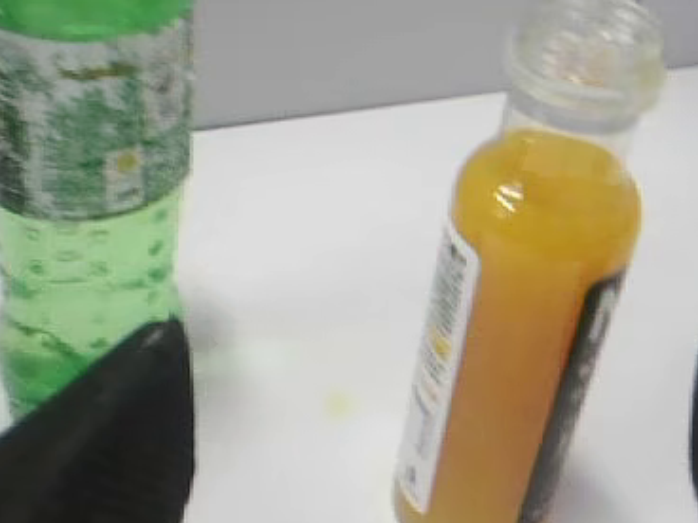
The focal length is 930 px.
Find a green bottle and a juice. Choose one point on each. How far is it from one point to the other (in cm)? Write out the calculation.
Green bottle: at (82, 95), depth ≈ 25.6 cm
Juice: at (520, 360), depth ≈ 25.0 cm
Offset across the image ≈ 13.9 cm
Depth offset = 25.6 - 25.0 = 0.6 cm
Distance = √(offset across the image² + depth offset²) = √(13.9² + 0.6²) = 13.9 cm
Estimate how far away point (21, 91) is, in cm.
25.1
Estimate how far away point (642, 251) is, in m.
0.459
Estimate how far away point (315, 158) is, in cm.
49.9
